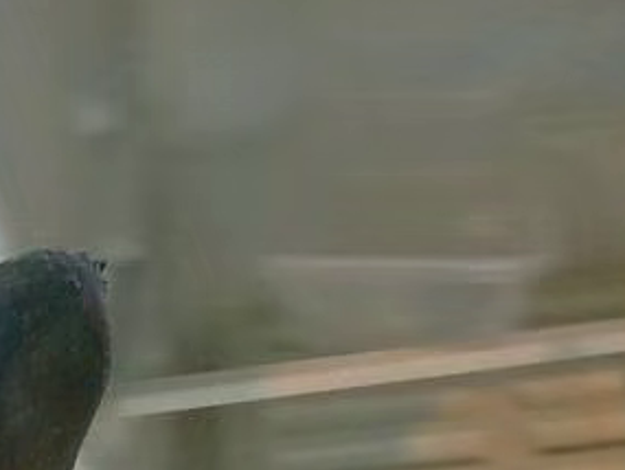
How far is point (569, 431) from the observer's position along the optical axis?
0.490 m

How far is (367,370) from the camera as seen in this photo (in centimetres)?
33.6

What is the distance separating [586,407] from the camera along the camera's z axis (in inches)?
19.74

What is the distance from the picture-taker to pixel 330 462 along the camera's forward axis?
1.610ft

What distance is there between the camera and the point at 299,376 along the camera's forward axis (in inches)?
13.20

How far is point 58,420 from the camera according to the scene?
8.9 cm

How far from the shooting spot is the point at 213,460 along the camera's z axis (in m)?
0.501

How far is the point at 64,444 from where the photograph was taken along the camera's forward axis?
9.2 centimetres

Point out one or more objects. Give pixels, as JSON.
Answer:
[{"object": "glass shelf", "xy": [483, 361]}]

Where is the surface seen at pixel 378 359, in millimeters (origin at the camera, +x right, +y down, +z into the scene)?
(25, 47, 338)
